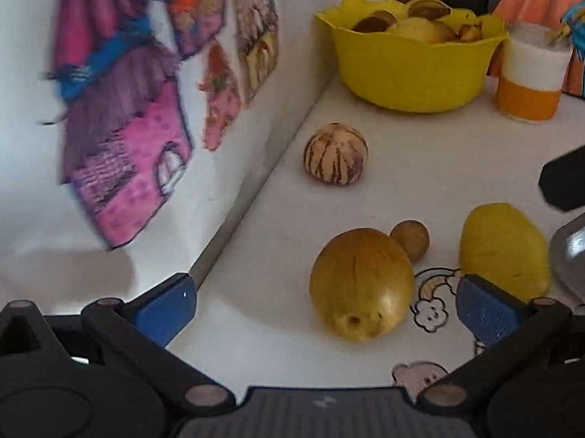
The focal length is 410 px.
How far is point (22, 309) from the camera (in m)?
0.076
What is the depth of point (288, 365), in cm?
18.8
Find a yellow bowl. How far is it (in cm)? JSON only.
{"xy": [394, 71], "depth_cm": 37.7}
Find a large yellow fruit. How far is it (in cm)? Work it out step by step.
Location: (360, 277)
Endpoints: (324, 246), (399, 321)
Size in the image = √((399 - 324)² + (321 - 246)²) = 106 px
Physical size ≈ 5.3 cm
Depth = focal length · physical size / size in the image = 410 · 5.3 / 106 = 20.5 cm
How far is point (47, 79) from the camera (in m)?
0.106
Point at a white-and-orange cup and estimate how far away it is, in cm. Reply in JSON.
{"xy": [535, 66], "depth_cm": 38.3}
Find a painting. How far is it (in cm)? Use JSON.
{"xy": [128, 146], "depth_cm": 15.1}
